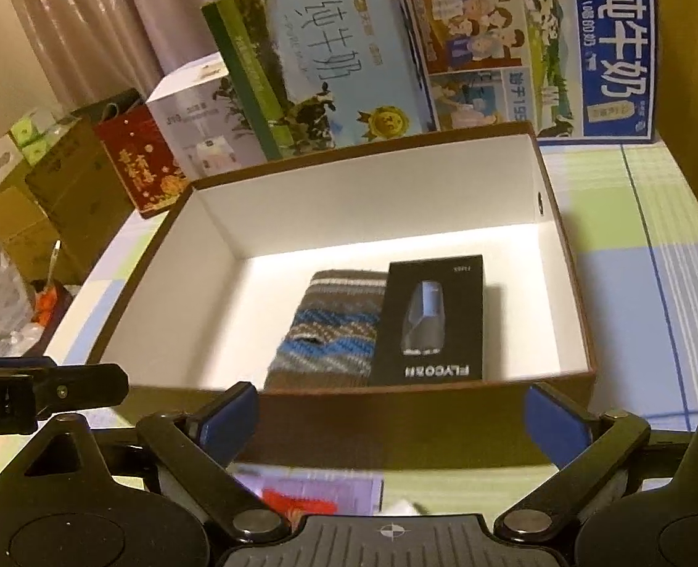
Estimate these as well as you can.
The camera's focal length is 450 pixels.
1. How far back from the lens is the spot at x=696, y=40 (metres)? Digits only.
0.419
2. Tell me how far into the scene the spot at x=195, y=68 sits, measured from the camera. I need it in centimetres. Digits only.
53.2
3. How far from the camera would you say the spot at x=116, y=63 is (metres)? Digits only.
1.451
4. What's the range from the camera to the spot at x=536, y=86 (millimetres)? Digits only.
459
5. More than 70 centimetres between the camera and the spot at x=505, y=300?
No
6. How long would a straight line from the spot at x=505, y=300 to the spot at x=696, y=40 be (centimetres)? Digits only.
47.1
